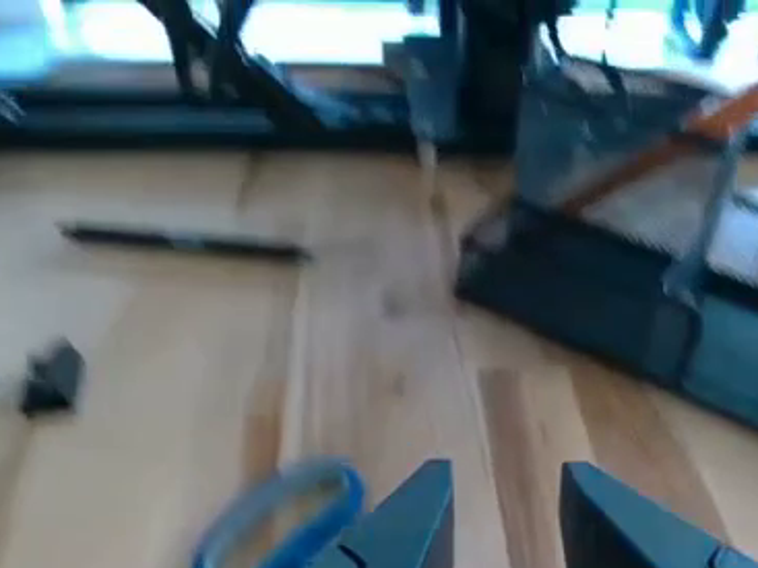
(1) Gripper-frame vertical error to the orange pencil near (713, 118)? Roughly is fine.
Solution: Move the gripper 6 cm up.
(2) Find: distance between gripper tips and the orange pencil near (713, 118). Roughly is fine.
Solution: 24 cm away.
